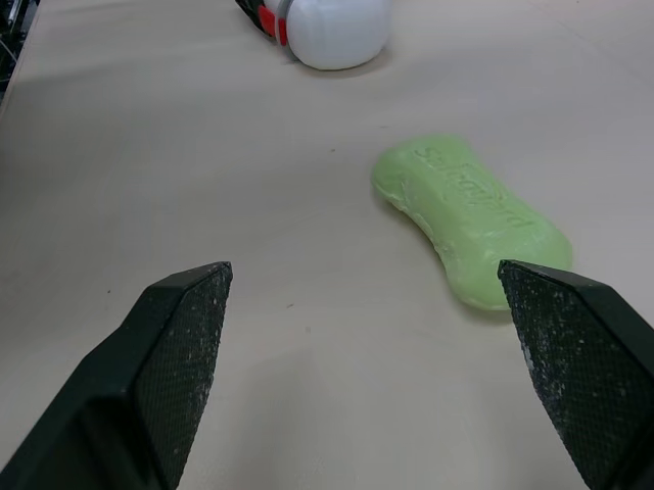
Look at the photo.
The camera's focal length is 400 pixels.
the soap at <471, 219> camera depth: 149 millimetres.
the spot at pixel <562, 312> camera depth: 77 millimetres.
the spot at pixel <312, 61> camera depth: 254 millimetres.
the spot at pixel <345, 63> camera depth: 254 millimetres.
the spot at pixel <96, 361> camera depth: 59 millimetres.
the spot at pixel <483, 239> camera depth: 144 millimetres.
